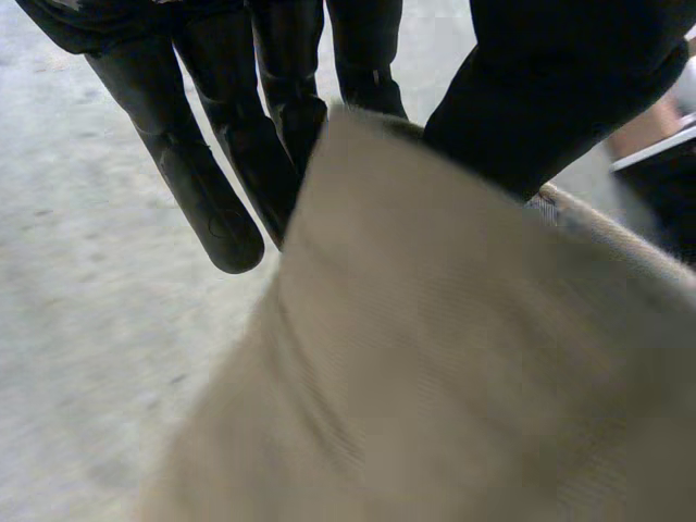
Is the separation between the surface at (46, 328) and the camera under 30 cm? Nope.
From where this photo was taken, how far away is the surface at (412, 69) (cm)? 95.5 cm.
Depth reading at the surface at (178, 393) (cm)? 54.9 cm.
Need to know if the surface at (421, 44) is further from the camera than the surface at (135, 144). Yep.
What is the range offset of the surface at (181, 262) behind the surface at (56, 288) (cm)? 8.8 cm.
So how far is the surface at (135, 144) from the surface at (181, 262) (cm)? 18.2 cm.
